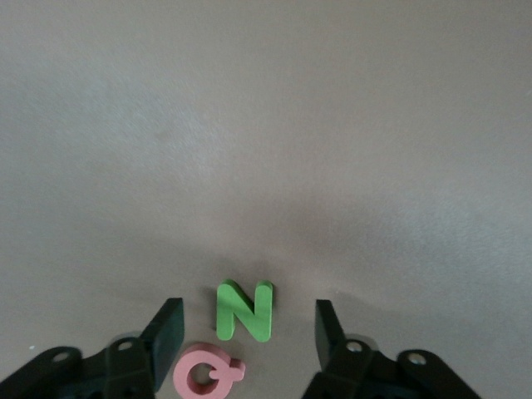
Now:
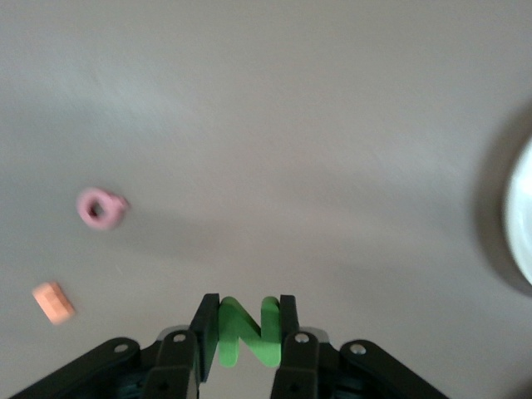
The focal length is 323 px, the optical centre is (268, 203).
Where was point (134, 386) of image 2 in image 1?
on the gripper
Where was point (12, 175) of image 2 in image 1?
[79, 305]
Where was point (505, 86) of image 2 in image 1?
out of view
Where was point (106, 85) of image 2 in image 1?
[254, 197]
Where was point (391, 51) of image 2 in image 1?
out of view
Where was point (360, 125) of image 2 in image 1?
out of view
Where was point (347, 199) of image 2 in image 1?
out of view
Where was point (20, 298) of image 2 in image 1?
out of view
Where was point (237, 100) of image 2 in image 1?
[449, 250]
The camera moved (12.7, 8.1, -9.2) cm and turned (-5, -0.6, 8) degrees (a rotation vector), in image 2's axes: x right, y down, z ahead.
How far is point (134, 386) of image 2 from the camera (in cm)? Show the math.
Same point in image 1: it moves with the camera, so can't triangulate
Depth ≈ 10.5 cm
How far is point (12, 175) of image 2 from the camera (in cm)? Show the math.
Same point in image 1: (79, 305)
Lens distortion: small
Without the rotation = (79, 305) rotated by (5, 0.6, -8) degrees = (102, 298)
Parallax in y = 298 - 175 = 123 px
Pixels from centre = 298 - 203 = 95 px
Depth = (focal length · move down - pixels from centre · move ahead) / parallax = (323 · 8.1 - 95 · (-9.2)) / 123 = (2616.3 - (-874)) / 123 = 3490.3 / 123 = 28.4 cm
